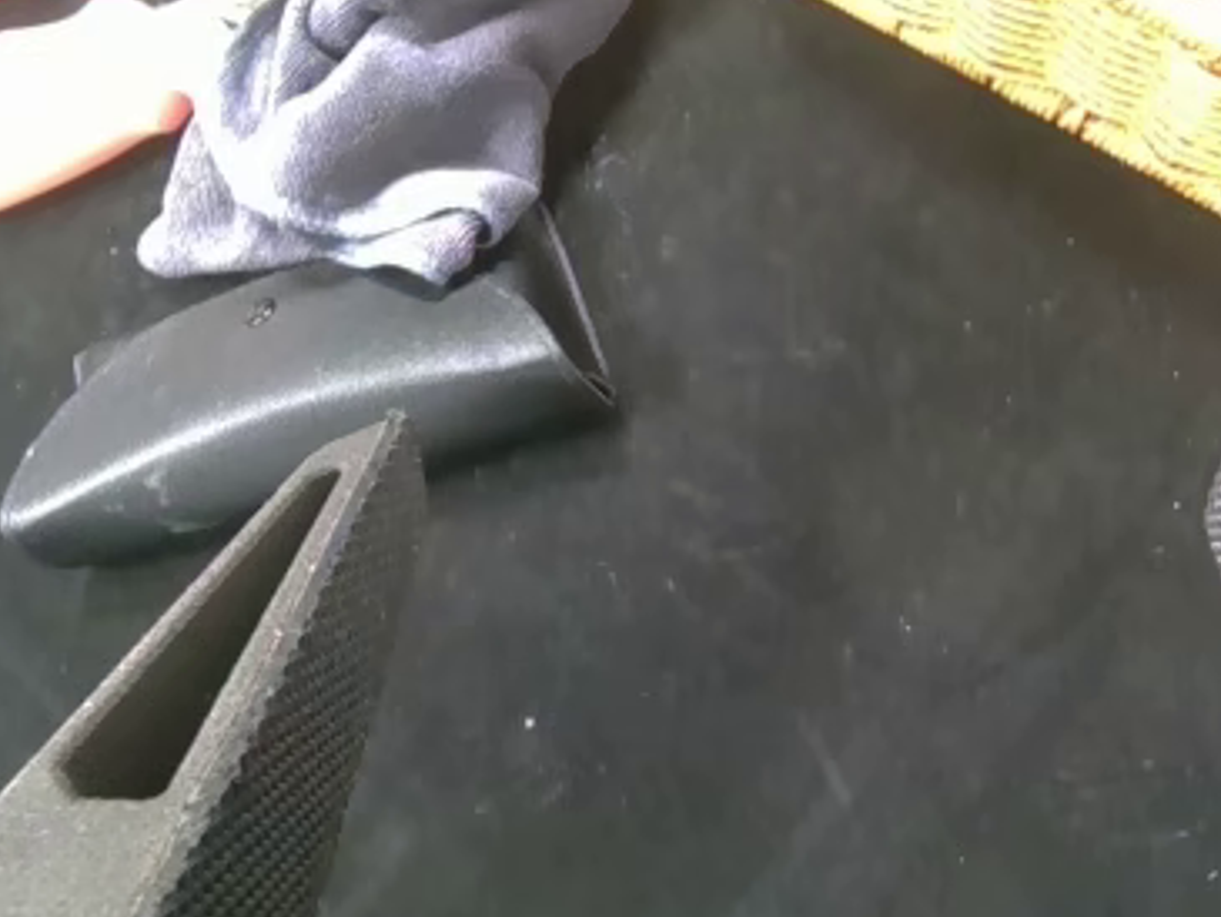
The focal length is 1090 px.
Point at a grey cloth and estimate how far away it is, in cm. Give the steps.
Position in the image: (359, 152)
Edge pixels: (244, 27), (541, 141)
Apparent size = sqrt((541 - 244)**2 + (141 - 27)**2) = 318 px
Real size ~ 9.1 cm
Distance from the camera = focal length * real size / apparent size = 1090 * 9.1 / 318 = 31.2 cm
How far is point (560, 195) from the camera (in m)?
0.335
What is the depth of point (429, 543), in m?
0.320
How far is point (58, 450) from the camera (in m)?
0.309
